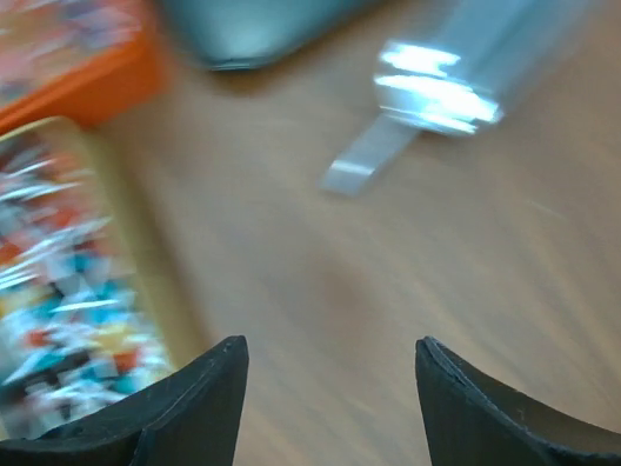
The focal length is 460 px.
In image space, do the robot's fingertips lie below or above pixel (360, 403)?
Above.
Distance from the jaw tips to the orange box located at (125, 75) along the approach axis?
19 cm.
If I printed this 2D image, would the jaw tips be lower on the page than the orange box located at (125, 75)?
Yes.
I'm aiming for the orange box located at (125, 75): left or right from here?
Left.
